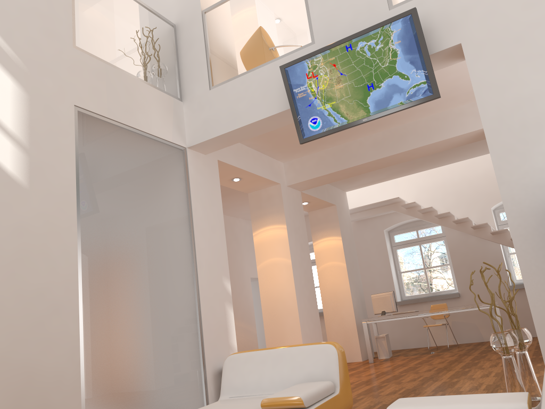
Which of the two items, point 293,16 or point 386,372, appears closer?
point 293,16

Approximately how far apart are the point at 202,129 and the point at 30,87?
2.00 metres

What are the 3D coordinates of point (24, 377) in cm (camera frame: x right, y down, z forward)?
(-176, 122, 335)

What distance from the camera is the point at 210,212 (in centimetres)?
573

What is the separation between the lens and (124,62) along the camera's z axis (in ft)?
16.6

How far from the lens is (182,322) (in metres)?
4.89

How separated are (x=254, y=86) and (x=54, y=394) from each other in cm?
353

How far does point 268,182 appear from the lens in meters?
7.37

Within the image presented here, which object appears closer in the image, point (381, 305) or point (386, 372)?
point (386, 372)

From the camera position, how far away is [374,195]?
11.0m

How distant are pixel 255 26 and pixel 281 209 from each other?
2956 mm

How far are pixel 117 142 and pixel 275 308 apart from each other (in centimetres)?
372

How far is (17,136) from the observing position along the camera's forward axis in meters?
3.75

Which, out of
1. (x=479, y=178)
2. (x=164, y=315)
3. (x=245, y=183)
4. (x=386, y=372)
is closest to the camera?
(x=164, y=315)

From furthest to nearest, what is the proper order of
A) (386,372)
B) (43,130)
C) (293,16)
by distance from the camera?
1. (386,372)
2. (293,16)
3. (43,130)

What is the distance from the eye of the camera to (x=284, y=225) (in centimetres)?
738

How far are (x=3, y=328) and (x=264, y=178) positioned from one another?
14.5 ft

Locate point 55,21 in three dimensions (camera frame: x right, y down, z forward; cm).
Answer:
(-201, -170, 436)

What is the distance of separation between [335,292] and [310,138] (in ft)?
16.8

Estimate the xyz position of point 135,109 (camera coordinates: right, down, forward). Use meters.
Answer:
(-1.45, -1.00, 5.01)

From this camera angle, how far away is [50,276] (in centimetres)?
370

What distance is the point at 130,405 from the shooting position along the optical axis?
13.4ft

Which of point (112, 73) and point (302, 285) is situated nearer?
point (112, 73)
